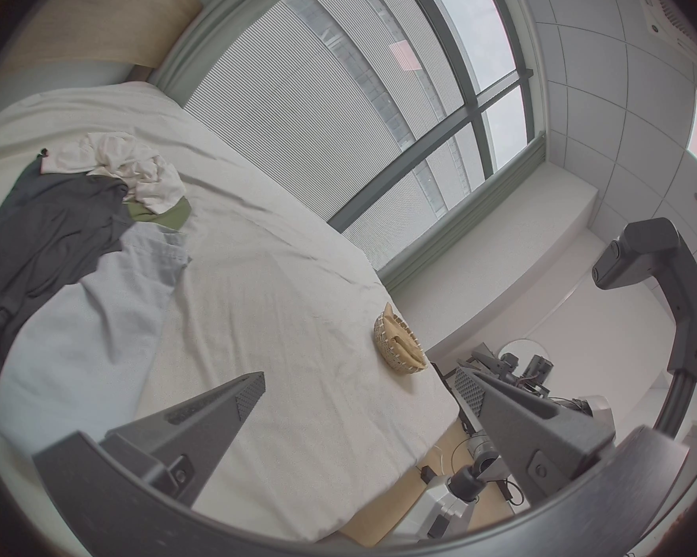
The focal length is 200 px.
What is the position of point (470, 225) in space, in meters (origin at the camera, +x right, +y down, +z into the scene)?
(1.301, -0.557, 1.923)

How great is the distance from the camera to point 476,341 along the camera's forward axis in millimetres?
2194

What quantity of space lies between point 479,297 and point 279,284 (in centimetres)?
191.0

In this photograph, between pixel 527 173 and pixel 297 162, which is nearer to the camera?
pixel 297 162

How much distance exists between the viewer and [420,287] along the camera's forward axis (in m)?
2.124

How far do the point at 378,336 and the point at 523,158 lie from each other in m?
2.464

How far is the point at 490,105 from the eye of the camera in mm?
1170

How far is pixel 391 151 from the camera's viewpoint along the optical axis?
55.19 inches

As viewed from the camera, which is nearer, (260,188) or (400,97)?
(260,188)

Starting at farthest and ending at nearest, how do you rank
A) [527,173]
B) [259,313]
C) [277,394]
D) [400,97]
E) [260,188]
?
[527,173] > [400,97] > [260,188] > [259,313] > [277,394]

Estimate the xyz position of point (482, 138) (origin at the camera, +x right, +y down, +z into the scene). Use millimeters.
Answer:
(1253, -1314, 1443)

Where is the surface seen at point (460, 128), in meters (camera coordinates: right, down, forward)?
(0.894, -1.206, 1.258)

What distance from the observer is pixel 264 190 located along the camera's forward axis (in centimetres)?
87.0

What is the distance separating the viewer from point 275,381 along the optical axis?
13.07 inches

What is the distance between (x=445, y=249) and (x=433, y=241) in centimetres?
23.7

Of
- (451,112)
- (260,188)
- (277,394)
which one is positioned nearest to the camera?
(277,394)

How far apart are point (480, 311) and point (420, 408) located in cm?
148.3

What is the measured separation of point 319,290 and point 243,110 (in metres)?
1.133

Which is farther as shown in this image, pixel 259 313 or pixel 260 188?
pixel 260 188

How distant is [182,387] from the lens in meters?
0.201

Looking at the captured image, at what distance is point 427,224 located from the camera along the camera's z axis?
1.961 m

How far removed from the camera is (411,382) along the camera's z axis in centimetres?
74.2

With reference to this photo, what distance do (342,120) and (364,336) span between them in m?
1.310
